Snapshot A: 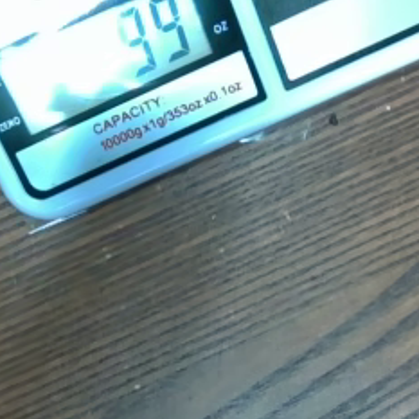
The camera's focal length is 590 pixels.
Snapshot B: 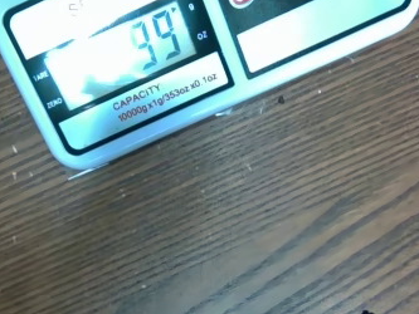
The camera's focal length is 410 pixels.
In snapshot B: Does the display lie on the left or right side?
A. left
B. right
A
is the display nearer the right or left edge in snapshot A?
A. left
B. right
A
